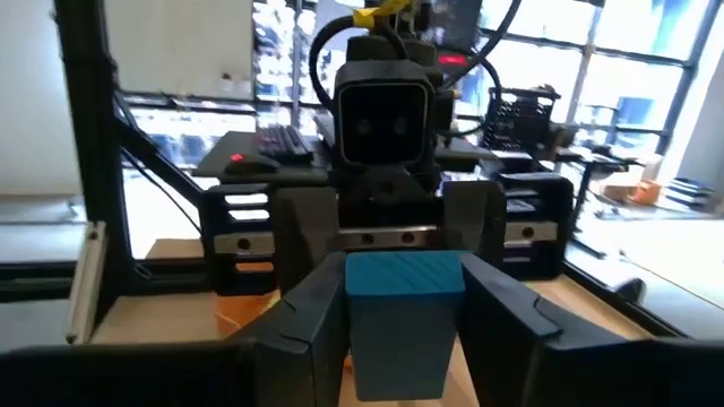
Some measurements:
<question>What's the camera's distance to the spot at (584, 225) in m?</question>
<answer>3.5 meters</answer>
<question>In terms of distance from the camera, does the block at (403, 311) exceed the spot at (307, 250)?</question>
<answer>no</answer>
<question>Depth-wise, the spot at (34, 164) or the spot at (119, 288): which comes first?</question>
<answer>the spot at (119, 288)</answer>
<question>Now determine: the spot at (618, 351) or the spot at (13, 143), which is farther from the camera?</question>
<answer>the spot at (13, 143)</answer>
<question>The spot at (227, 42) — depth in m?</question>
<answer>2.6 meters</answer>
